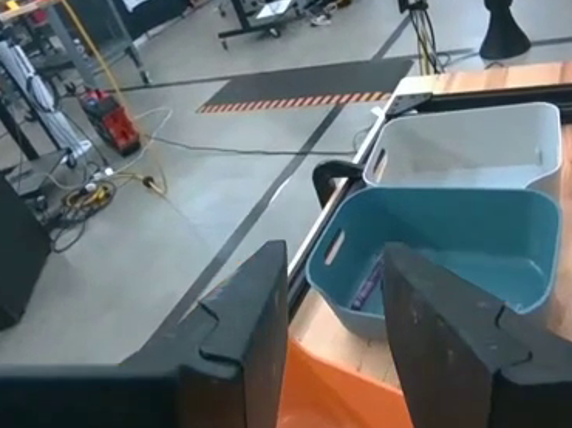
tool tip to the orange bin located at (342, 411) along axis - 0.206 meters
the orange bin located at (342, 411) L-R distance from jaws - right: 0.030 meters
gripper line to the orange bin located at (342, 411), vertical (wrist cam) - down: 0.249 meters
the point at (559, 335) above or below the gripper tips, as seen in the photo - below
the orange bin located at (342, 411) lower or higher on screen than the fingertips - lower
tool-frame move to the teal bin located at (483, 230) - right: 0.175 meters, then down: 0.159 meters, then forward: 0.340 meters
